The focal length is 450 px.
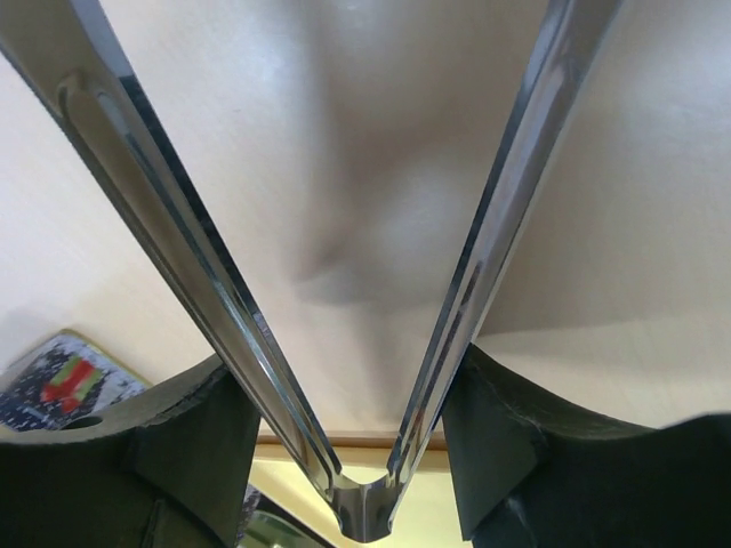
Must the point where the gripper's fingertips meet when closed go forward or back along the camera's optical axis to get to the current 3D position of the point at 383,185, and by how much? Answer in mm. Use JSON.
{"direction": "back", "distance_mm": 32}

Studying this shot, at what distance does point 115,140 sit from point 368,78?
61 millimetres

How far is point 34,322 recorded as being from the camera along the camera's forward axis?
0.253 metres

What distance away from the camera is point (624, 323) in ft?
0.407

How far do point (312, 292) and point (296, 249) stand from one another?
0.064ft

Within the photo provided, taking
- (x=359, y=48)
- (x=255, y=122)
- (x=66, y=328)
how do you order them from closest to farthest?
(x=359, y=48) < (x=255, y=122) < (x=66, y=328)

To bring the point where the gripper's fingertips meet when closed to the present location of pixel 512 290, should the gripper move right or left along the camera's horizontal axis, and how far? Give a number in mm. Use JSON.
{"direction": "right", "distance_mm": 46}

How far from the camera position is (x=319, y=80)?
103 mm

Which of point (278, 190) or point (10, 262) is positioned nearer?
point (278, 190)

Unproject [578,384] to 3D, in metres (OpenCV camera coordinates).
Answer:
(0.069, 0.035, 0.147)

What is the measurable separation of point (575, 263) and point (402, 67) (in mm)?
65

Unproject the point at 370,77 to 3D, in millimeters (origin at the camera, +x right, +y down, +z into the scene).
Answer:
(1, -44, 99)

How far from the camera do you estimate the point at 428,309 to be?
0.145 metres

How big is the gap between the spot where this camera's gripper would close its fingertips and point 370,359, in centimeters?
2.8

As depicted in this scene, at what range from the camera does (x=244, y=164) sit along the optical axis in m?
0.127

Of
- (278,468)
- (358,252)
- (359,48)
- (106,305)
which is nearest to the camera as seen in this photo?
(359,48)

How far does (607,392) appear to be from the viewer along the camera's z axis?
145 mm

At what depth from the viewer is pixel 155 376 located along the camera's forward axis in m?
0.251

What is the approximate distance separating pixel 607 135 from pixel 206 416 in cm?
10.0

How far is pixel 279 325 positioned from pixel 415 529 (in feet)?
0.613

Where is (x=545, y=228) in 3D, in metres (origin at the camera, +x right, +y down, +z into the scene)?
(0.044, -0.012, 0.111)

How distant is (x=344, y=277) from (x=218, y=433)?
64mm

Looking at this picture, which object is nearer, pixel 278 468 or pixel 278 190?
pixel 278 190

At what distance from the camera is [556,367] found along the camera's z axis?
0.473 feet

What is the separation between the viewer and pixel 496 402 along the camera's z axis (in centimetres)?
8.3

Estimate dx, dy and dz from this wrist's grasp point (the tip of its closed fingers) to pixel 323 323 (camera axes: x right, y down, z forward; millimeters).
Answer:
(-11, -2, 18)

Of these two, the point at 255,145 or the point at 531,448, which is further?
the point at 255,145
